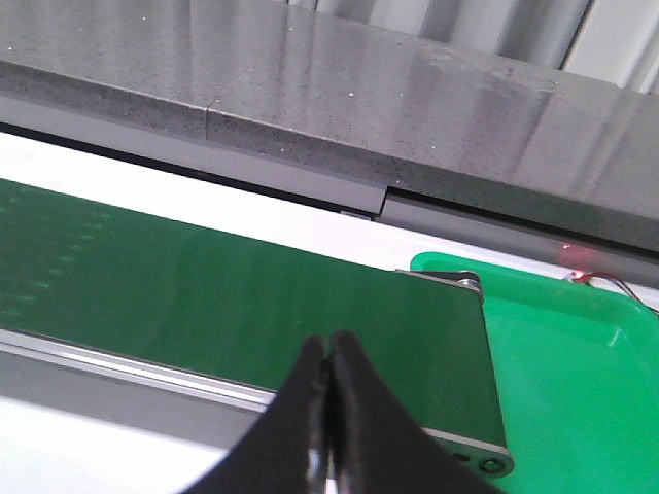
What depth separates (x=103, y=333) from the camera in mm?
321

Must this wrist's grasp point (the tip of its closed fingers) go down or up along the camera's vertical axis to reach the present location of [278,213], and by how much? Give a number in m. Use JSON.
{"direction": "up", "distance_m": 0.057}

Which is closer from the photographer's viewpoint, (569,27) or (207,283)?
(207,283)

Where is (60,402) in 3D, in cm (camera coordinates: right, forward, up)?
(-17.8, 34.3, -11.3)

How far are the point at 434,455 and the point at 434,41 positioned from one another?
108.3 centimetres

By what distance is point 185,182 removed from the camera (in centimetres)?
60.4

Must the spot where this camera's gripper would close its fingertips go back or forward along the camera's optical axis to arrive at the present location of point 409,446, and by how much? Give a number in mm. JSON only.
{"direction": "back", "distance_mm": 46}

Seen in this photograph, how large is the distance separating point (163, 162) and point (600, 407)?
1.723ft

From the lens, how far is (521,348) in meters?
0.48

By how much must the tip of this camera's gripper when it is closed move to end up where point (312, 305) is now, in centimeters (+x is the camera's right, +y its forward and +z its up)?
(-1.3, 26.3, -2.1)

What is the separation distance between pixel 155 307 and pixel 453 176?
1.162 feet

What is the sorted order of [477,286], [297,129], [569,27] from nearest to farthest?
[477,286], [297,129], [569,27]

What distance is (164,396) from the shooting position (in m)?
0.33

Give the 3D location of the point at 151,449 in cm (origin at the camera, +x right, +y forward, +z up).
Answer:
(-11.5, 33.7, -14.1)

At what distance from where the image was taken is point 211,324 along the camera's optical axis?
1.131 ft

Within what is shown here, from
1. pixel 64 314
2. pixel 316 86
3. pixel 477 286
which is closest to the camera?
pixel 64 314

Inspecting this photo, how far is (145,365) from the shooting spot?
0.31 meters

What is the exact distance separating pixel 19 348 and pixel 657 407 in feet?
1.68

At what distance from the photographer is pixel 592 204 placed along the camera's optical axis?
55.7 cm

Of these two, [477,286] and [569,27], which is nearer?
[477,286]

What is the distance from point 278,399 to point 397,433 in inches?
0.84

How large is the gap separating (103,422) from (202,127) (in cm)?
33.7

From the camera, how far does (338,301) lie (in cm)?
38.8

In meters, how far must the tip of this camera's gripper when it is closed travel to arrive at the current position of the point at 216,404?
0.23

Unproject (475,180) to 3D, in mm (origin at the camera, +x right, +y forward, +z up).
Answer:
(165, 561, 60)

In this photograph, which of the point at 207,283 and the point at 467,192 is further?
the point at 467,192

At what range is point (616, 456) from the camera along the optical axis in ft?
1.32
